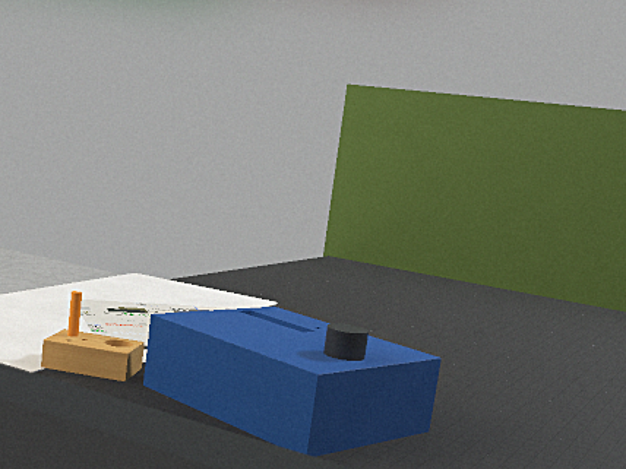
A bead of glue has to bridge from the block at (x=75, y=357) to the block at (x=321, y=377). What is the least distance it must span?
1.7 cm
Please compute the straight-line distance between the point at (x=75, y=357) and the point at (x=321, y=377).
26.5 cm
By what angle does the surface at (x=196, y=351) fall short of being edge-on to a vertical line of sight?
0 deg
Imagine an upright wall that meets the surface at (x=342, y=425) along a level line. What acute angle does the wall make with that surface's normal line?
90 deg
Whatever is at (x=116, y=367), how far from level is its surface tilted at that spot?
90 deg
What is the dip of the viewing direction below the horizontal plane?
6 deg
